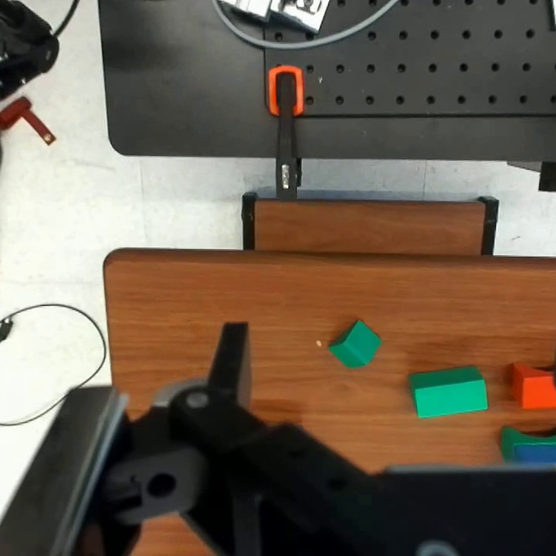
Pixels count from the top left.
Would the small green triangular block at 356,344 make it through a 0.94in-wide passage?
No.
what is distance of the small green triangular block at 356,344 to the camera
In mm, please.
486mm.
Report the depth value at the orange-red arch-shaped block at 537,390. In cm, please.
48.8cm.
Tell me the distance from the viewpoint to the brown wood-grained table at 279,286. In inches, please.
19.4in.
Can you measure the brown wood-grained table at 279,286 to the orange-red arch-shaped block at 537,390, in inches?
9.5in.
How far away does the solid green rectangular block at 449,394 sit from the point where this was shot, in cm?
49.6cm.
